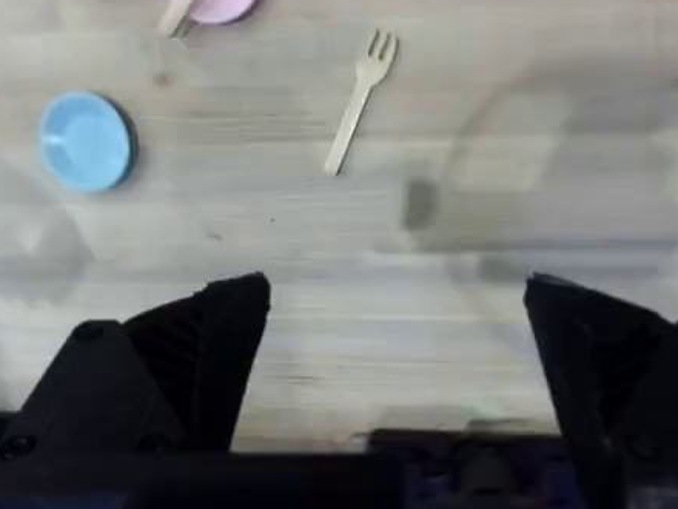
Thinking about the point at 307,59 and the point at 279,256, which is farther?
the point at 279,256

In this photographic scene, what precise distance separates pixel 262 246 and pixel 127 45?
0.623ft

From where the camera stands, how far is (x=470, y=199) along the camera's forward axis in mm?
419

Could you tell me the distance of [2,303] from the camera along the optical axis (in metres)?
0.55

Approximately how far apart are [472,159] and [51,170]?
34.3 cm

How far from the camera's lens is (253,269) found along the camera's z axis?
18.79 inches

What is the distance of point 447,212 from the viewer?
42.5 centimetres

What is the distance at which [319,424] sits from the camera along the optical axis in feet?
1.63

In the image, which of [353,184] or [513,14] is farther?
[353,184]

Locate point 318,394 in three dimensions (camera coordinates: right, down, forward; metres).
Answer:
(-0.017, 0.120, 0.489)

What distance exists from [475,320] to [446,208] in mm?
92

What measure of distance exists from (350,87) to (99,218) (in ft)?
0.80

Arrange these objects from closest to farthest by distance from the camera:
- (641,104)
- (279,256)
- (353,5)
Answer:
(641,104) < (353,5) < (279,256)

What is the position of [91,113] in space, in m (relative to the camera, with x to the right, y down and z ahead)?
(-0.199, -0.114, 0.476)

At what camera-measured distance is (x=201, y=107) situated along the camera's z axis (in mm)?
457

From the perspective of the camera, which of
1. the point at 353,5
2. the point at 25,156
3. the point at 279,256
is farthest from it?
the point at 25,156

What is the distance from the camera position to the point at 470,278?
43.2cm

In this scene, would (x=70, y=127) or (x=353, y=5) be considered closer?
(x=353, y=5)

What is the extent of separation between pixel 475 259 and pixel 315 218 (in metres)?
0.13

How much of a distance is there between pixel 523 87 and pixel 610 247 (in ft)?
0.44

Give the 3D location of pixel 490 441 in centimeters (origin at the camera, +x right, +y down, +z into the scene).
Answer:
(12.4, 15.3, 45.3)

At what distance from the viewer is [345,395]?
48.2cm

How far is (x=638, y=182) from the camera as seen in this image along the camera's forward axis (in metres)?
0.39
